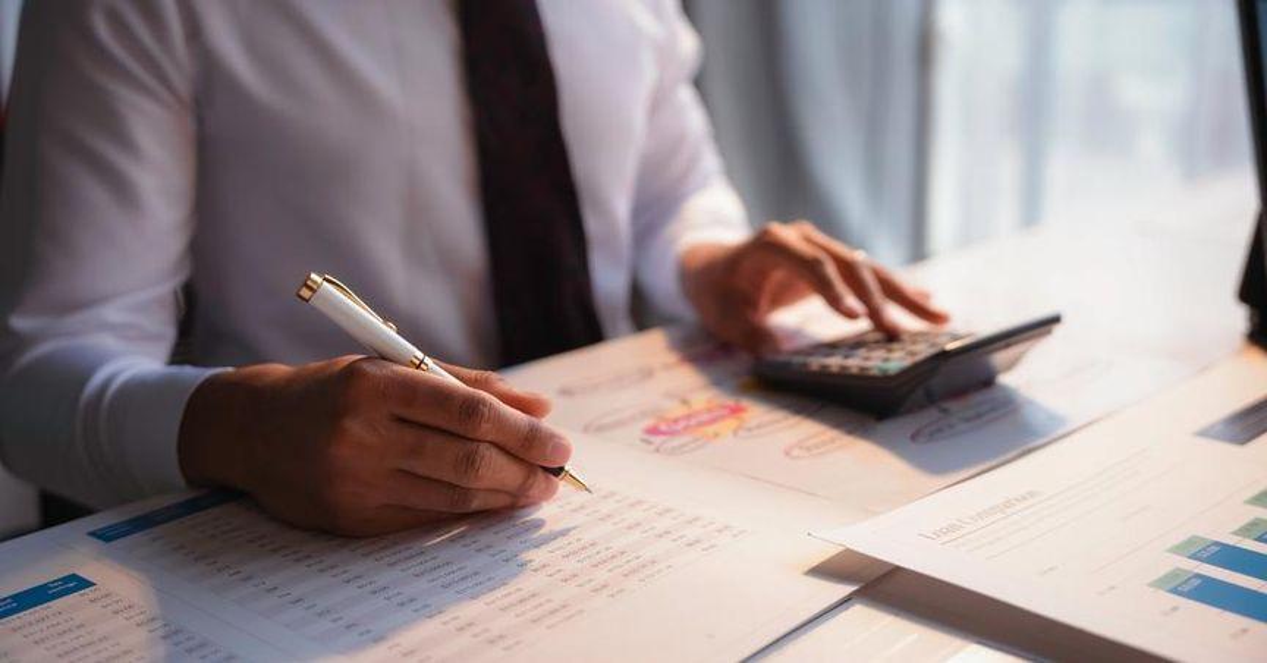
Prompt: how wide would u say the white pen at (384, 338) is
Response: 0.011 m

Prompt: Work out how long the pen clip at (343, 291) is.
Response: 0.035 m

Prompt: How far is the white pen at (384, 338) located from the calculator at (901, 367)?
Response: 0.226 m

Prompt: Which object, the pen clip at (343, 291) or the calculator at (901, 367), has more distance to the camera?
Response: the calculator

